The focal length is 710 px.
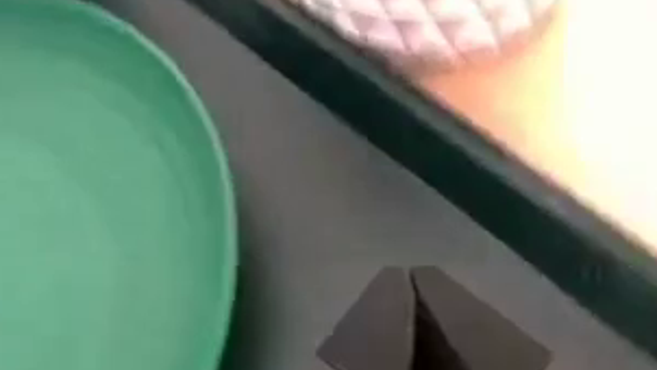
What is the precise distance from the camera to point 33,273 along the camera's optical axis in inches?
9.32

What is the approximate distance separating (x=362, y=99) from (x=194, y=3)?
9.8 cm

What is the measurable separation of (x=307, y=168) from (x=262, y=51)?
0.059m

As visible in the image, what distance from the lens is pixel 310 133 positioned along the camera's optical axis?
0.262 meters

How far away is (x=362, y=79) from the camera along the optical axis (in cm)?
25.0

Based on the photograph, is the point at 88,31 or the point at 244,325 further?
the point at 88,31

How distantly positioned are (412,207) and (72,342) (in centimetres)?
11.8

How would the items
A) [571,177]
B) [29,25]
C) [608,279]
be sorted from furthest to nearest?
[29,25] > [571,177] > [608,279]

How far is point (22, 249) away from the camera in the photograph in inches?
9.53

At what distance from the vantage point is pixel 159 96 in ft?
0.797

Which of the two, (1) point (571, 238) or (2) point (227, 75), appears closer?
(1) point (571, 238)

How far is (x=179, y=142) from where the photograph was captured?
0.775 ft

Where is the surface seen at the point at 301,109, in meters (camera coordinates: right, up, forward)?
(-0.010, 0.029, 0.268)

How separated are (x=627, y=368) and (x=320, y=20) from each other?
159mm

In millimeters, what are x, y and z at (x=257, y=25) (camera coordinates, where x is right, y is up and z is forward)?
(-28, 64, 279)

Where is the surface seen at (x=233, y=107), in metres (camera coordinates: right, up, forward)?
(-0.037, 0.030, 0.271)

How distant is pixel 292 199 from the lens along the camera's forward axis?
0.813 ft

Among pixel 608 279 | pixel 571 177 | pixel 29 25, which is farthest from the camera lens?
pixel 29 25

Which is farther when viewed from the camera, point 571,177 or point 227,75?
point 227,75

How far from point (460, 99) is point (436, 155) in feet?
0.120

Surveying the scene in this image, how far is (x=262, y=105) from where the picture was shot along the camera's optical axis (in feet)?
0.889

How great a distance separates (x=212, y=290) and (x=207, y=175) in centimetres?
3.8

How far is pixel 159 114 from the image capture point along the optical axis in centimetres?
24.3
